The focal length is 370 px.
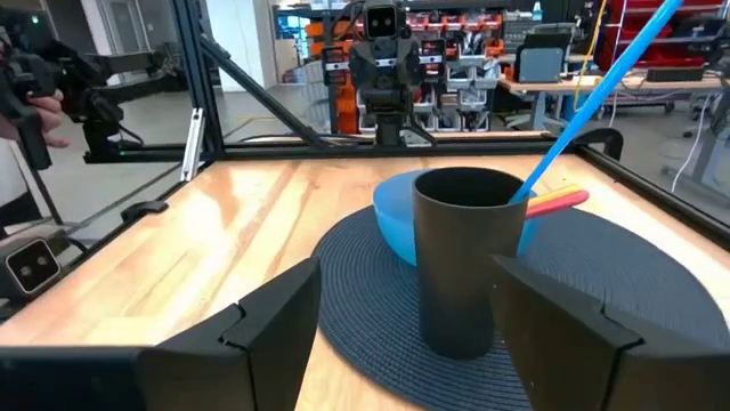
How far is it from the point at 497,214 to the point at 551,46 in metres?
2.369

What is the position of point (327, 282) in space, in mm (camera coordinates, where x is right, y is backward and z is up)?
(-40, -370, -76)

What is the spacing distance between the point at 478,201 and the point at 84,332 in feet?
1.157

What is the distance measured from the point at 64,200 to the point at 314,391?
324.9 centimetres

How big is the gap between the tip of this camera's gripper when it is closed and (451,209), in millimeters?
125

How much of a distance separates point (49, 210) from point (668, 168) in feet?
14.996

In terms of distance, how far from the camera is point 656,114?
4.595 meters

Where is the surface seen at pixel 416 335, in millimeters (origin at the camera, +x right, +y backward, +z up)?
(40, -298, -104)

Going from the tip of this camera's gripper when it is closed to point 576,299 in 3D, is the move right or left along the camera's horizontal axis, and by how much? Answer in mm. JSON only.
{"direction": "right", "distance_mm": 32}

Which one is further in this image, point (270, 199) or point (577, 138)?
point (577, 138)

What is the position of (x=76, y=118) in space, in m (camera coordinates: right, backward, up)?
(-0.579, -0.724, 0.176)

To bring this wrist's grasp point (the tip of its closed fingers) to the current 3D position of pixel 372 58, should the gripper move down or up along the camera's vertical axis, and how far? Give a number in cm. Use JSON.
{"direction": "up", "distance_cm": 22.4}

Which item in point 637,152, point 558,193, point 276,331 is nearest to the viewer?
point 276,331

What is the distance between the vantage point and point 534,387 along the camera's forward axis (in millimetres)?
81

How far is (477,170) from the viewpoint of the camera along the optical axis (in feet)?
0.925

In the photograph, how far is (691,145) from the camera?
11.242 ft

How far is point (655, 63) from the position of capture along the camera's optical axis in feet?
14.349

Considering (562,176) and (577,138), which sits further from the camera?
(577,138)

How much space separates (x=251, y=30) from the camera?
529.7cm

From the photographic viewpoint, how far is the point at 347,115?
2.850 meters

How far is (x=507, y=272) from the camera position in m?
0.092

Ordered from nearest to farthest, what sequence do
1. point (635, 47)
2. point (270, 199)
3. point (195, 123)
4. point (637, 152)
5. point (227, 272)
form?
point (635, 47), point (227, 272), point (270, 199), point (195, 123), point (637, 152)

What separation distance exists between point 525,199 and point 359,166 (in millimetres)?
488

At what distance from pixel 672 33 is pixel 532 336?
5975mm

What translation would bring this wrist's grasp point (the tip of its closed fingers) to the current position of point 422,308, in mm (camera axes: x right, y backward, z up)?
(32, -175, -60)

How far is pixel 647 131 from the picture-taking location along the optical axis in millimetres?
3886

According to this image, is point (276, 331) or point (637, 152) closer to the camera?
point (276, 331)
